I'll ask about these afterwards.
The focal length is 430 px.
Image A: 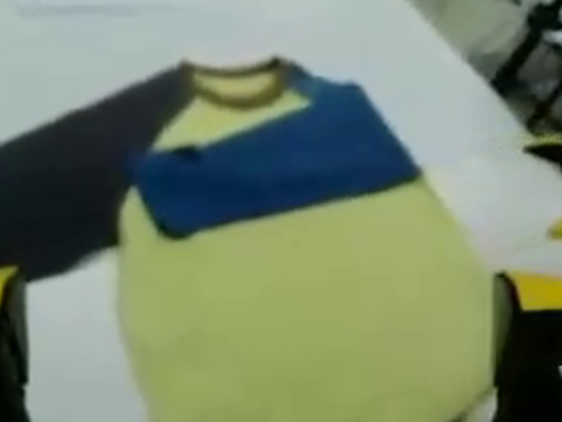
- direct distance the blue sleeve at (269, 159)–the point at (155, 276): 168 mm
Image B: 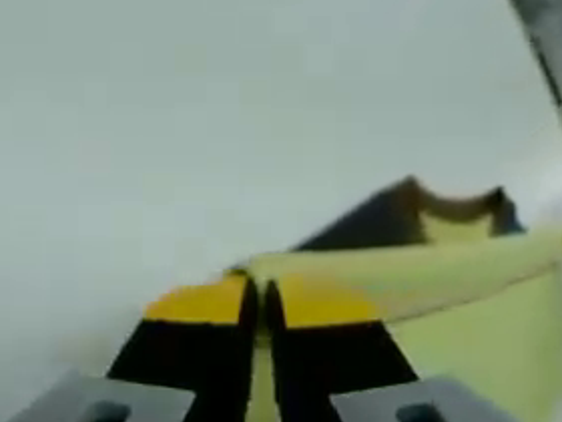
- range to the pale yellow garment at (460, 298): 230 mm
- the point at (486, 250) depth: 243 mm
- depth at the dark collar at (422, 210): 242 mm
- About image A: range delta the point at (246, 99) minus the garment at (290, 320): 117 mm
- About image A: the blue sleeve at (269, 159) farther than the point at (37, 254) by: 133 mm
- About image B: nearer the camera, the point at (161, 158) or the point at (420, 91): The point at (161, 158)
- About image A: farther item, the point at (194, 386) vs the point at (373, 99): The point at (373, 99)
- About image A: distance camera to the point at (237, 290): 335 mm
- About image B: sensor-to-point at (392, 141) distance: 251 mm
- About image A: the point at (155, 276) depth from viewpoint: 315 mm
